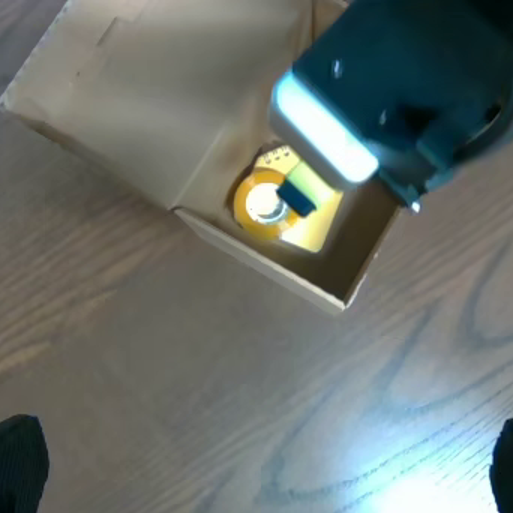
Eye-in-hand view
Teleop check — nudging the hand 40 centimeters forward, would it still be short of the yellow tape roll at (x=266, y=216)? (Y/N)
N.

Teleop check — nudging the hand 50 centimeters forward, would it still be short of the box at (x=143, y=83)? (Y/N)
N.

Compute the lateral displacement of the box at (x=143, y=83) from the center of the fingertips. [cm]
Left by 9.0 centimeters.

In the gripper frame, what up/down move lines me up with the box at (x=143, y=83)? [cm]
Up by 3.9 centimeters.

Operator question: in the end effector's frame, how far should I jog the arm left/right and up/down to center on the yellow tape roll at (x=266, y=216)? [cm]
Right by 0.1 centimeters, down by 6.4 centimeters.

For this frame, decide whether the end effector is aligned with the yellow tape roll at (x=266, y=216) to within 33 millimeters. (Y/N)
N.

